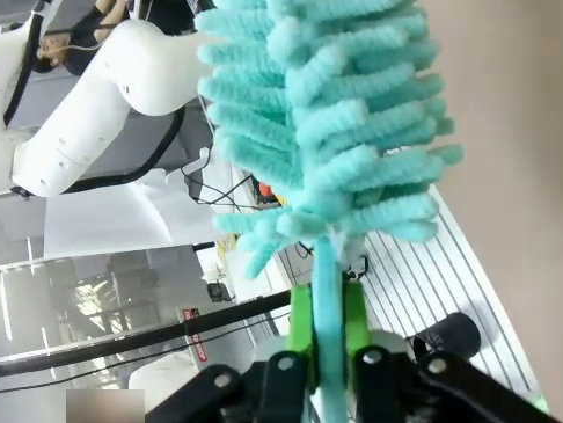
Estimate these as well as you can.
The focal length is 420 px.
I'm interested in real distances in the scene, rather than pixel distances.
**Question:** Judging from the image, how far is point (45,278) from point (61,307)? Roughly is fine. Answer in a sentence.
**Answer:** In the real scene, point (45,278) and point (61,307) are separated by 21 cm, point to point.

**Question:** Does point (123,111) lie beyond 90 cm of the camera? True or false?
**Answer:** false

**Question:** point (61,307) further than 100 cm from cam
True or false?
**Answer:** true

**Question:** Does point (331,300) lie farther from the camera than point (14,417)? True or false?
**Answer:** false

**Question:** Distance, point (331,300) to point (1,70)? Roughly is fine. Answer in a sentence.
**Answer:** Between point (331,300) and point (1,70), the distance is 71 cm.

**Question:** Looking at this photo, what's the depth of point (45,278)? Roughly is fine. Answer in a sentence.
**Answer:** The distance between the lens and point (45,278) is 229 cm.

